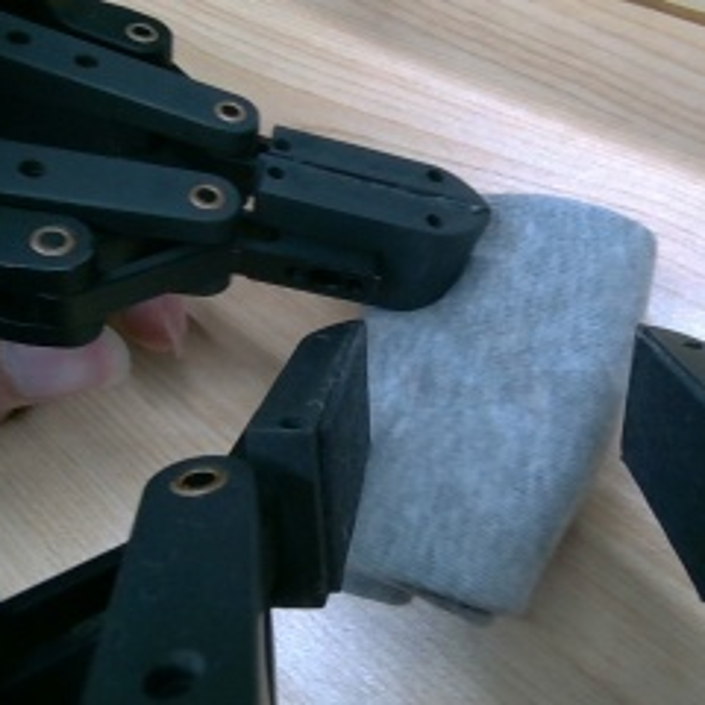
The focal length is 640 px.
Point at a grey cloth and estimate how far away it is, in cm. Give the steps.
Position in the image: (500, 362)
Edges: (434, 600), (532, 198)
Apparent span = sqrt((532 - 434)^2 + (600 - 198)^2) = 414 px
Real span: about 7.0 cm
Depth = focal length * real span / apparent span = 640 * 7.0 / 414 = 10.8 cm
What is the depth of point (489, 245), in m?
0.112
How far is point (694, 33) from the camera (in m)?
0.169
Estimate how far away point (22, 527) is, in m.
0.153
